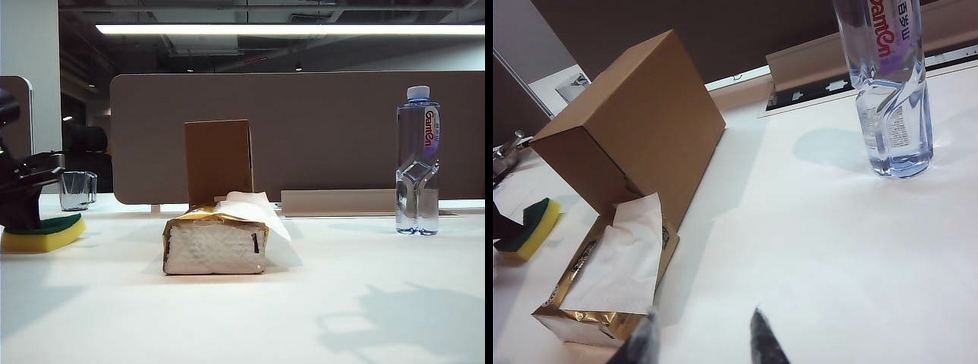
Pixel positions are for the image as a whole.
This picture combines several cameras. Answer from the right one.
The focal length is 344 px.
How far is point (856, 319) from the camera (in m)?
0.27
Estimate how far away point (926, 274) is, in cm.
27.7
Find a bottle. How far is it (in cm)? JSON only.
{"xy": [887, 92], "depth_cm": 29.7}
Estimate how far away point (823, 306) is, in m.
0.29
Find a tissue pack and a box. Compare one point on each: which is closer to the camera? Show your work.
Tissue pack: pixel (607, 281), depth ≈ 33.7 cm
Box: pixel (636, 145), depth ≈ 39.1 cm
Depths: 33.7 < 39.1
Closer: tissue pack
